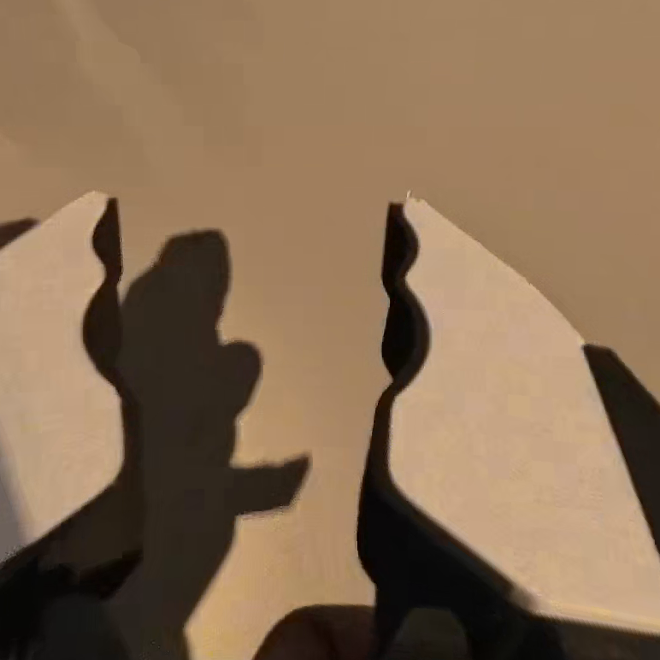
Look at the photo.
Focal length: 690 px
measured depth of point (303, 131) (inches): 9.2
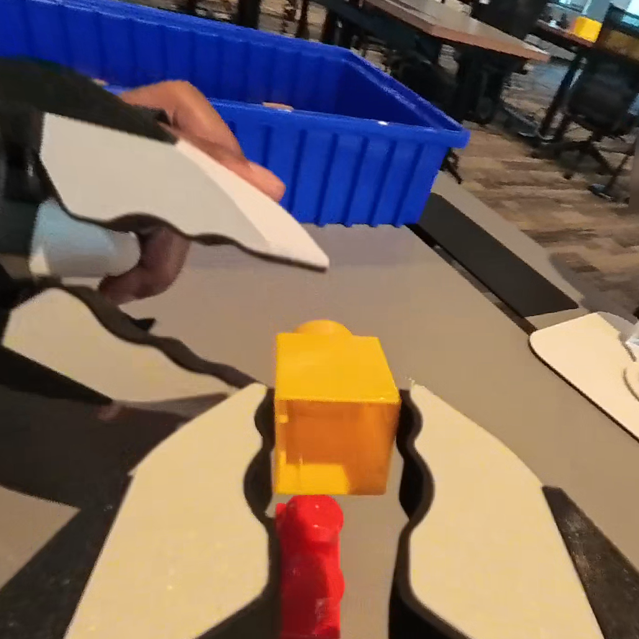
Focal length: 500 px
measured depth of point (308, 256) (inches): 6.5
